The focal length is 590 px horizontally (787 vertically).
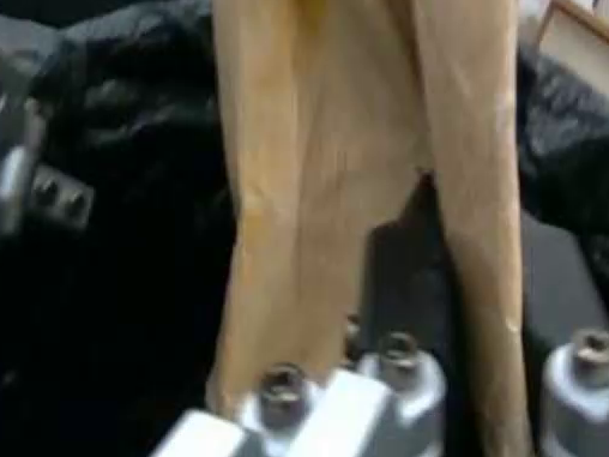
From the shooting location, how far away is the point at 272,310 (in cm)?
14.3

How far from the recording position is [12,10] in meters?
0.620

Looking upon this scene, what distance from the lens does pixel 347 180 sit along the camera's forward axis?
0.465 feet

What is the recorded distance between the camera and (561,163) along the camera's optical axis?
0.622 ft

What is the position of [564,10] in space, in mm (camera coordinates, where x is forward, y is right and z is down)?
(856, 408, -258)

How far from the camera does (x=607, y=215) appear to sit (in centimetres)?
18.2

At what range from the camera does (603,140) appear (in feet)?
0.610

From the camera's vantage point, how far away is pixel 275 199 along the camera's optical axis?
142mm

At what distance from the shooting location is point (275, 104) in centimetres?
14.1

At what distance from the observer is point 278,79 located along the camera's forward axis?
0.141 metres

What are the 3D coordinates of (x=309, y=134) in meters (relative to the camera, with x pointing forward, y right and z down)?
(0.143, 0.002, -0.017)

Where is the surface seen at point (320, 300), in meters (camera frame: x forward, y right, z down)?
(0.144, 0.005, 0.013)
